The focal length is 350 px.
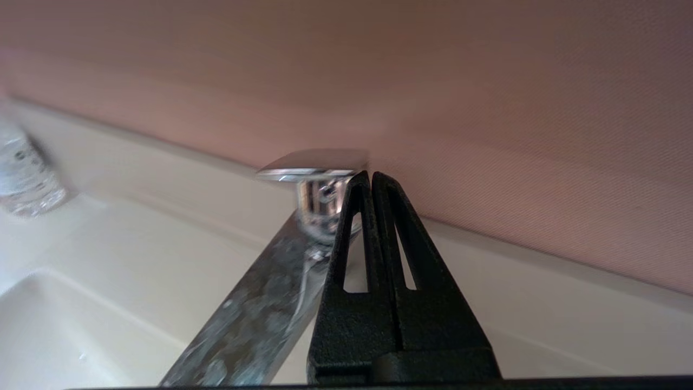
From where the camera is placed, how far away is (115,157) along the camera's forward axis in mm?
372

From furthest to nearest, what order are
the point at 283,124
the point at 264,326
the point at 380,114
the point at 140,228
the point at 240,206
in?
the point at 140,228
the point at 240,206
the point at 283,124
the point at 380,114
the point at 264,326

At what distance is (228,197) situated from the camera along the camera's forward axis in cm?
31.2

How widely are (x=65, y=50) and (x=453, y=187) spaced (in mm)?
378

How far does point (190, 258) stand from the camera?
33.7 cm

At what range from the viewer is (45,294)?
0.345 meters

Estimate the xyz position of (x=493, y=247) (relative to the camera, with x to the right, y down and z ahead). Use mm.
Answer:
(93, 33, 223)

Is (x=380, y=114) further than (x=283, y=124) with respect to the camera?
No

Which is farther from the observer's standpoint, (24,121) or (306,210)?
(24,121)

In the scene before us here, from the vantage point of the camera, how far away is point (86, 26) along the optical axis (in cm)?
29.4

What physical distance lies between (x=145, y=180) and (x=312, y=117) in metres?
0.238

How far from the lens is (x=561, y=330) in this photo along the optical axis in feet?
0.760

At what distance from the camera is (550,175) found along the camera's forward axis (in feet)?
0.603

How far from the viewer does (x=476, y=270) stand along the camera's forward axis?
23.4 centimetres

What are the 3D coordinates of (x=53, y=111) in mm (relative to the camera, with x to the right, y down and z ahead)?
(-329, -95, 385)

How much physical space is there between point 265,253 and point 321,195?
0.154 feet

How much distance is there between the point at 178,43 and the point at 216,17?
0.050 meters

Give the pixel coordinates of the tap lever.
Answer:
(311,163)
